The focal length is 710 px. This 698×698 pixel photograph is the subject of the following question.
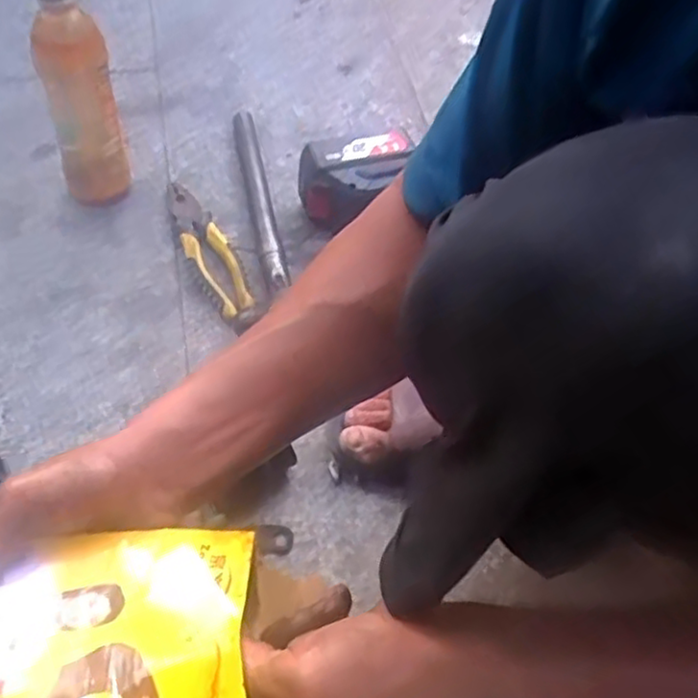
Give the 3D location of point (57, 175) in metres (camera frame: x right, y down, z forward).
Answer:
(-0.307, -0.183, 0.734)

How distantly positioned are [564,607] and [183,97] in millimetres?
726

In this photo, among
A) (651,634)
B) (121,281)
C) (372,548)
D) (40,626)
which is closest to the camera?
(651,634)

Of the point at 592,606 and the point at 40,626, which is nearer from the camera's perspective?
the point at 592,606

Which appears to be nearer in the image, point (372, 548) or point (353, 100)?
point (372, 548)

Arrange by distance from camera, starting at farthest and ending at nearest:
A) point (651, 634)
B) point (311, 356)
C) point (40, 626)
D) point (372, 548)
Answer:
point (372, 548), point (311, 356), point (40, 626), point (651, 634)

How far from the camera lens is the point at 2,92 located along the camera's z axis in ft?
2.57

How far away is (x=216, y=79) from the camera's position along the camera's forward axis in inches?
33.00

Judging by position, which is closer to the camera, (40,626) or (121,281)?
(40,626)

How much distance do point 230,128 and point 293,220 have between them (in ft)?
0.46

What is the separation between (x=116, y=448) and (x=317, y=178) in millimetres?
394

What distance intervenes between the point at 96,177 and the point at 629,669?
62.6cm

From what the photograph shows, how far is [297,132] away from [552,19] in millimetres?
561

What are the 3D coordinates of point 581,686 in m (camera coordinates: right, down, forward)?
(0.088, 0.129, 0.274)

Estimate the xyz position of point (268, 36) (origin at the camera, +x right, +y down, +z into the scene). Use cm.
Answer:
(-10.0, -38.0, 88.1)

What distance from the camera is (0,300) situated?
0.64 m

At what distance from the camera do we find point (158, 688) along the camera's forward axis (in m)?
0.29

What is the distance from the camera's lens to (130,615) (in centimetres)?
31.7

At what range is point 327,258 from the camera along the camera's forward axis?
0.40m

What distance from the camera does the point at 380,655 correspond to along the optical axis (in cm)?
28.4

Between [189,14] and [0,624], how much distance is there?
80.6 centimetres

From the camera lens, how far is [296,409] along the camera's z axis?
377 millimetres

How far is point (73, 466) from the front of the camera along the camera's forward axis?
33.8cm
